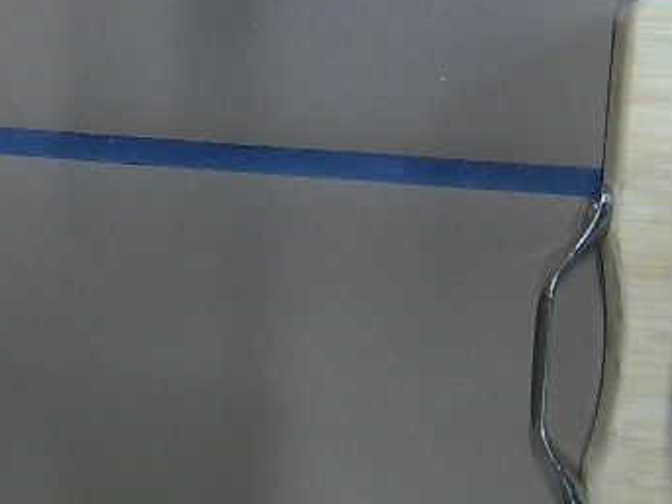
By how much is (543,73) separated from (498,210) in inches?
1.98

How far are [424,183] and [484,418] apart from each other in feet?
0.284

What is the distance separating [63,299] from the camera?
0.324 m

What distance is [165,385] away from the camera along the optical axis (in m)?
0.325

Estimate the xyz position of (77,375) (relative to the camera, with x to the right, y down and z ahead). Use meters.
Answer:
(-0.095, 0.045, 0.324)

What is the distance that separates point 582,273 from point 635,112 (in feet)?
0.187

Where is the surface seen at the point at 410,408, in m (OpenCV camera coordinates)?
(0.026, 0.056, 0.328)

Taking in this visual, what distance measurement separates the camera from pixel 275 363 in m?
0.327

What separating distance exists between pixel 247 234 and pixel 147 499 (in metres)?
0.104

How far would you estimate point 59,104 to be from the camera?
32.5 centimetres

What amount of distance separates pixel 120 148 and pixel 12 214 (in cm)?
4.7

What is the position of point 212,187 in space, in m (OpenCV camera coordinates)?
(-0.045, -0.023, 0.326)

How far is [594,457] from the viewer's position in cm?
32.0

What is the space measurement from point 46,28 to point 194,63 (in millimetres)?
56

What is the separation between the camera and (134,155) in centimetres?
32.5

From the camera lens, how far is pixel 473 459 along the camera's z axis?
329mm

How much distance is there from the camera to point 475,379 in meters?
0.329

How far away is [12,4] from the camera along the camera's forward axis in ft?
1.064
